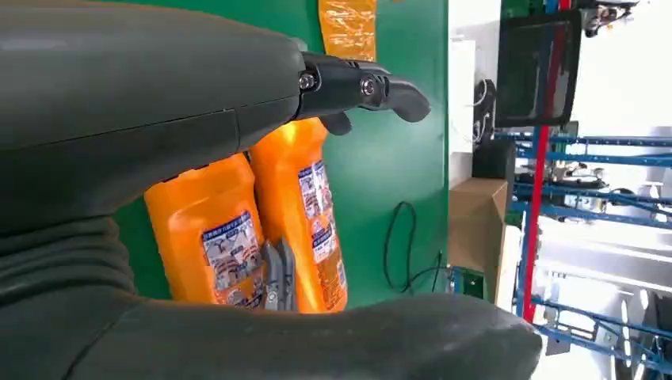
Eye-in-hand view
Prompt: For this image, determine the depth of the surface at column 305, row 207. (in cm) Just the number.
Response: 32.4

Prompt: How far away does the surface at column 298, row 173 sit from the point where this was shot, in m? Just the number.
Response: 0.318

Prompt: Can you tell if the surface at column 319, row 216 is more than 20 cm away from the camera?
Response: Yes.

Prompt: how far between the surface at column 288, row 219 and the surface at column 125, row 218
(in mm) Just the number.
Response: 128

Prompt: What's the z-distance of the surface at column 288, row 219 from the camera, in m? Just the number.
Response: 0.309

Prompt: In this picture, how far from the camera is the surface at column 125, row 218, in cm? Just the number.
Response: 25.3

